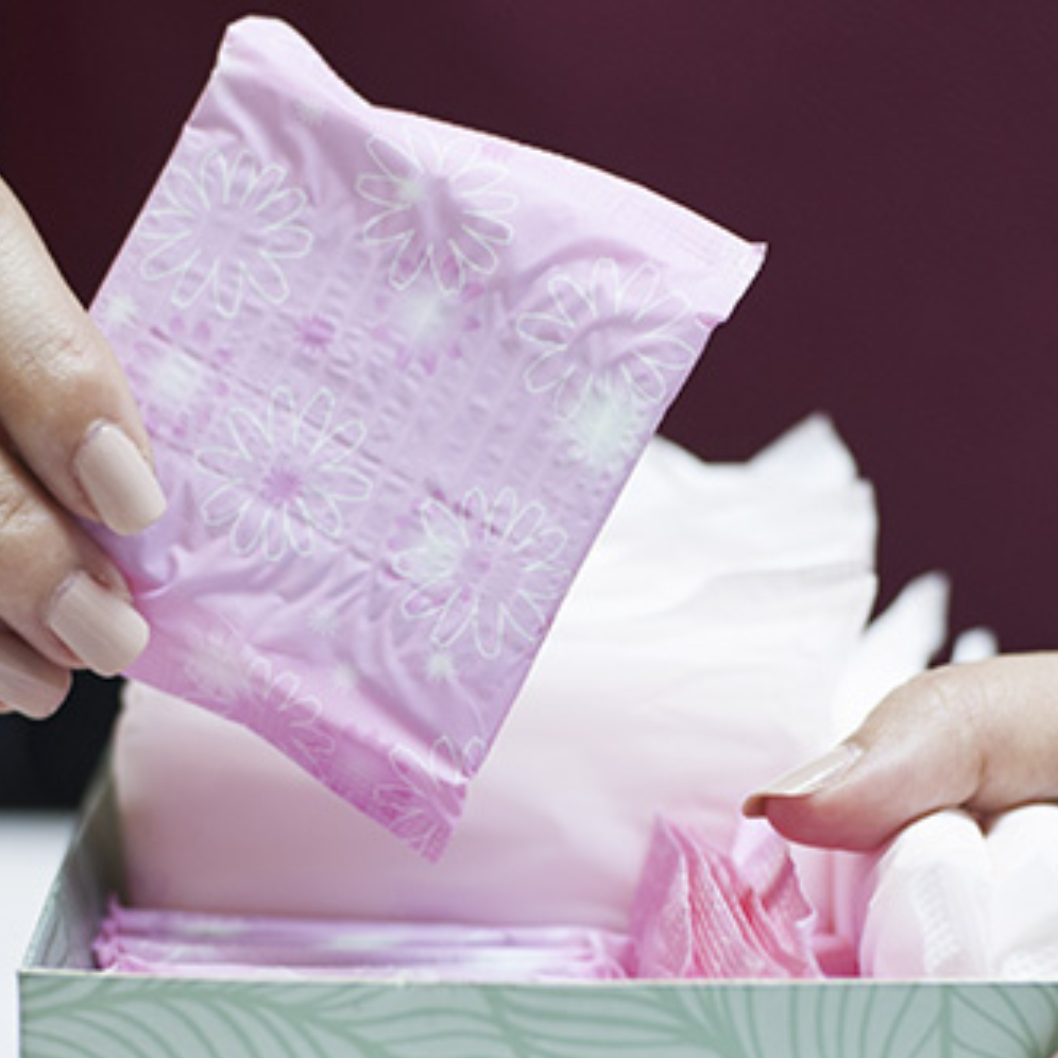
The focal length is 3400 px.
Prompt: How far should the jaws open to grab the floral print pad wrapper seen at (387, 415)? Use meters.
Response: Roughly 0.092 meters.

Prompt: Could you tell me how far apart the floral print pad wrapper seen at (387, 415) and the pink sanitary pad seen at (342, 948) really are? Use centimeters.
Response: Around 9.1 centimeters, point to point.

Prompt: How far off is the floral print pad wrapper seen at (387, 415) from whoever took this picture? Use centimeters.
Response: 46.6 centimeters, roughly.

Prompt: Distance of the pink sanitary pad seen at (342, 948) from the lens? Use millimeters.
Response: The depth is 516 millimeters.

